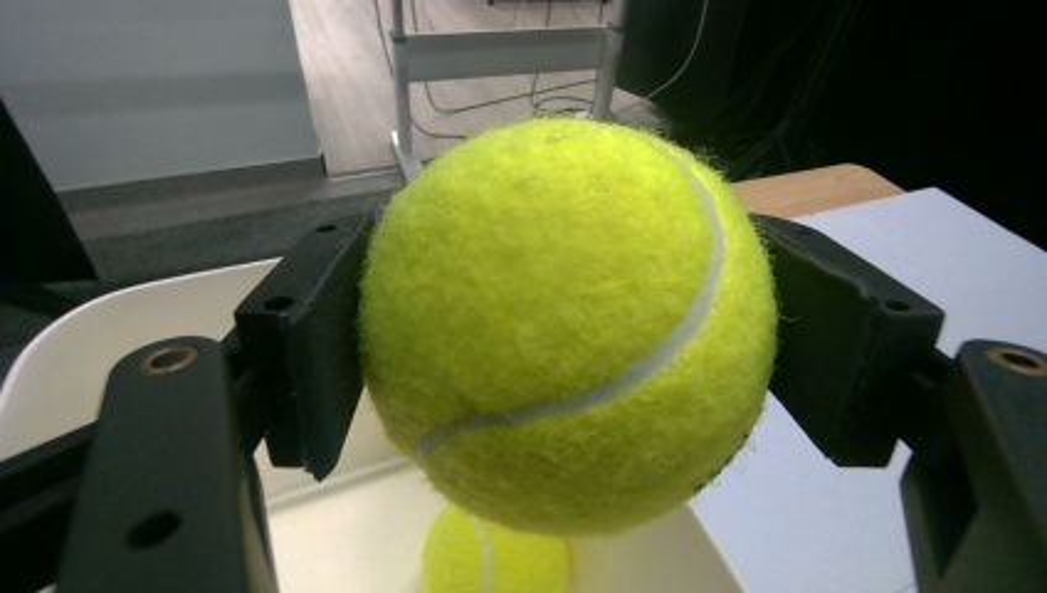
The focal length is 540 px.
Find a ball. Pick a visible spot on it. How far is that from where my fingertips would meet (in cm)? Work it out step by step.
Where the fingertips would meet: pixel (546, 273), depth ~ 10.8 cm
Ball: pixel (569, 329), depth ~ 5.6 cm
Forward = object depth - fingertip depth = 5.6 - 10.8 = -5.2 cm
Right of the fingertips ~ 0.0 cm
Down from the fingertips ~ 0.8 cm
Distance = sqrt(forward**2 + right**2 + down**2) = sqrt((-5.2)**2 + 0.0**2 + 0.8**2) = 5.3 cm
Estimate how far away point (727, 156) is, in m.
1.831
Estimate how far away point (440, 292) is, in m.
0.061
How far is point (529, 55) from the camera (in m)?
1.809
